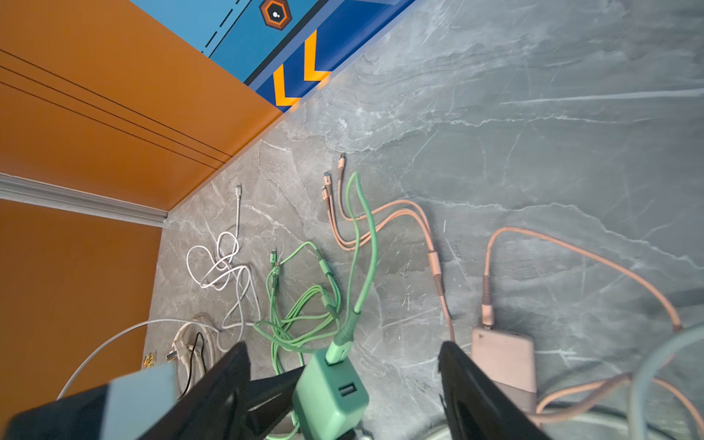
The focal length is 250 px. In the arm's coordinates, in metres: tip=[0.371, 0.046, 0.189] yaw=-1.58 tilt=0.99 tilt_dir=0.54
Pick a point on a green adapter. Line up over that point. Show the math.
Green adapter: pixel (331, 398)
Spot straight below the gripper: (458, 323)
Gap right in the picture ≈ -0.041 m
Gap up in the picture ≈ -0.030 m
Picture right, in the arm's axes = (cos(yaw), sin(yaw)) = (cos(-1.58), sin(-1.58)) = (-0.009, -1.000)
Picture up, in the arm's axes = (-sin(yaw), cos(yaw)) = (1.000, -0.009)
Move = gap right × picture right + gap up × picture up = -0.041 × (-0.009, -1.000) + (-0.030) × (1.000, -0.009) = (-0.030, 0.041) m
Target = tip + move = (0.371, 0.046) + (-0.030, 0.041) = (0.341, 0.087) m
Distance to move = √((-0.030)² + 0.041²) = 0.051 m
Already lined up (within 0.02 m)? 0.051 ≥ 0.02, so no
